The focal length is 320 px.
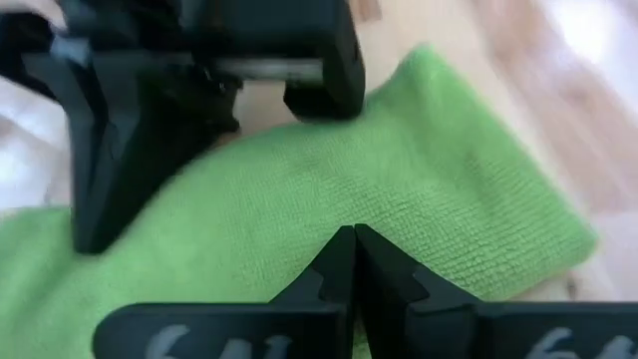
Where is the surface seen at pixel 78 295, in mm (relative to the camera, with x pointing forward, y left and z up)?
(119, 91, -42)

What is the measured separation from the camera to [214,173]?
0.134 m

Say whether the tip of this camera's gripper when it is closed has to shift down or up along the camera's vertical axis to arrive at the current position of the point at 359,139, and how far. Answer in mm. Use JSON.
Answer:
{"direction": "up", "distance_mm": 37}

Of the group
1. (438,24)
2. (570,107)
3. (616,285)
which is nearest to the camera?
(616,285)

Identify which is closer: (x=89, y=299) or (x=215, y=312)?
(x=215, y=312)

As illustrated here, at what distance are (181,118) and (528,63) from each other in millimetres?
177

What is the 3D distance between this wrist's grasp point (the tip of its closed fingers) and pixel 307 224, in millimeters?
18

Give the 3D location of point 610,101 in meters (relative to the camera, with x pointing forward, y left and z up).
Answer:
(0.148, -0.134, 0.038)

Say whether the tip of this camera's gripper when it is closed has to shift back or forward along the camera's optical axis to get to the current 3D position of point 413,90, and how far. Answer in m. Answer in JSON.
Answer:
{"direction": "forward", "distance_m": 0.021}

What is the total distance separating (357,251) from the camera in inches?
3.42

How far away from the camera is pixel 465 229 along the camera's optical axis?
10.6cm

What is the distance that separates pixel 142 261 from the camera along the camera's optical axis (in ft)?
0.399

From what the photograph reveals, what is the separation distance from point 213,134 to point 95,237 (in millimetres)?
65

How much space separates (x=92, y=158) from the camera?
0.402 feet

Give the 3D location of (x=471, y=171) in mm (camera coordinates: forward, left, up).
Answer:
(115, -53, 4)

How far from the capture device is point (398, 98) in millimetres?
134

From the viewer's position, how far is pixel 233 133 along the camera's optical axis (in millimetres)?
169

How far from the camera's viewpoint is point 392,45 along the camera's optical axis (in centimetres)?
19.8

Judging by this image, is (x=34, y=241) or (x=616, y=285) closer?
(x=616, y=285)

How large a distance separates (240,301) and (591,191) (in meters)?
0.139

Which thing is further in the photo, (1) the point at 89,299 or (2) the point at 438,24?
(2) the point at 438,24

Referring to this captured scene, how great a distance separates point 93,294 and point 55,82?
0.085 metres

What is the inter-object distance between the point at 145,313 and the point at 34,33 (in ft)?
0.533

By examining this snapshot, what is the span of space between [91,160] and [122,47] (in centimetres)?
4.5

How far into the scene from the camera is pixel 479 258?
0.100 meters

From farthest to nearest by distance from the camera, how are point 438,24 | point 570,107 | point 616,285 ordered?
point 438,24 → point 570,107 → point 616,285

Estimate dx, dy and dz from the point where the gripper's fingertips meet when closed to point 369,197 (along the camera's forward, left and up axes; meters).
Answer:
(0.008, -0.007, 0.014)
